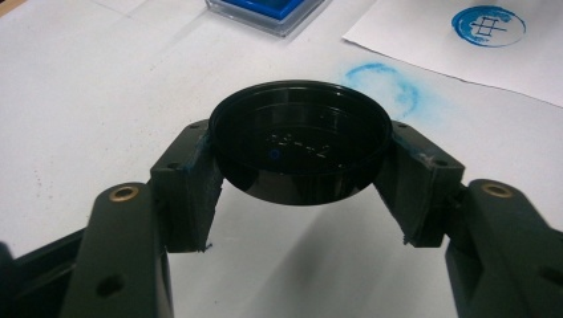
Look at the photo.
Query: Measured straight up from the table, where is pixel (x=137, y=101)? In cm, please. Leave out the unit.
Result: 0.0
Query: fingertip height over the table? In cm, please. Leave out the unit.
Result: 4.8
